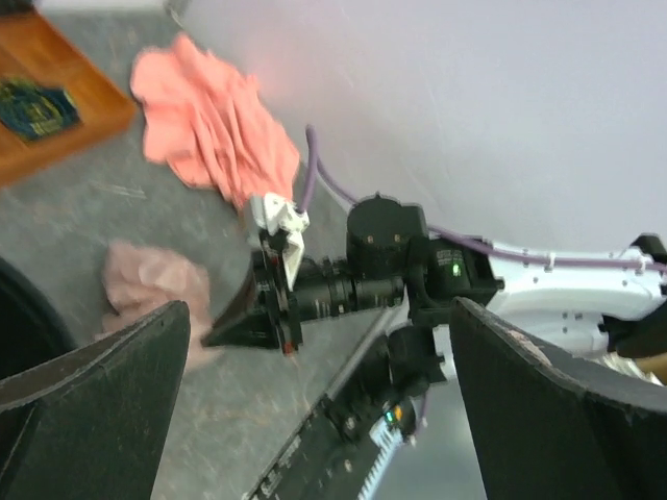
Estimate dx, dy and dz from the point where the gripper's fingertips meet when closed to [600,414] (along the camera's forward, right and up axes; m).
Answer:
(-0.081, 0.046, -0.006)

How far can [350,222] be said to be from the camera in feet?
1.234

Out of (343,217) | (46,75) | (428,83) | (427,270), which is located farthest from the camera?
(343,217)

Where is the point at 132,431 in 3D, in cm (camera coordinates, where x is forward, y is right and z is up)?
(10.2, -4.7, -4.2)

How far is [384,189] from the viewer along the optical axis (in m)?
0.871

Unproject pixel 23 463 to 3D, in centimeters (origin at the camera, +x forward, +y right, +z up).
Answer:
(6.5, -4.6, -3.2)

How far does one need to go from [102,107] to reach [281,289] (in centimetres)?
42.6

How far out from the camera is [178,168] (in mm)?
662

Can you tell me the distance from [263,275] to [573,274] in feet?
0.984

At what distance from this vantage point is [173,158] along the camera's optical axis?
66.4 cm

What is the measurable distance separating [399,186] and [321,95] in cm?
22.7

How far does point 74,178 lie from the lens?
1.815 ft

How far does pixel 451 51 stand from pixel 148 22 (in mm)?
539

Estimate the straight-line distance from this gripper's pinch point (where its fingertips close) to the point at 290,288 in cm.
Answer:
24.8

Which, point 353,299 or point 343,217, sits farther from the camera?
point 343,217

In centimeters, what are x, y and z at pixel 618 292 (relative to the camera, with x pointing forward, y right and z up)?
(44.0, 27.6, -4.1)

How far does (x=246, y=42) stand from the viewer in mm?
873

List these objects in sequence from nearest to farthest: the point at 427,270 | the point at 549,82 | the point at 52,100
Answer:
the point at 427,270
the point at 52,100
the point at 549,82

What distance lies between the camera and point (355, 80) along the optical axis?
80.7 centimetres

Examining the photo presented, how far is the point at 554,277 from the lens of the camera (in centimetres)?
43.8

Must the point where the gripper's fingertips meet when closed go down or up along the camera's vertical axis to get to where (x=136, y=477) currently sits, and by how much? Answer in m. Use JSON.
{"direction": "down", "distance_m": 0.035}

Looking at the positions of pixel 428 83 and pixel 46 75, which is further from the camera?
pixel 428 83

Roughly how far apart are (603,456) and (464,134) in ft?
2.464

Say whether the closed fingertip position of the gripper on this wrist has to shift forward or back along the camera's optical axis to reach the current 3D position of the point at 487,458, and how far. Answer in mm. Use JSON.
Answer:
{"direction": "back", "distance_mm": 34}

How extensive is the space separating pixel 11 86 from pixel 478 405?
0.603 metres

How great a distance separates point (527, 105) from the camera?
700 mm

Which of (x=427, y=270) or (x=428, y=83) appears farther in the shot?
(x=428, y=83)
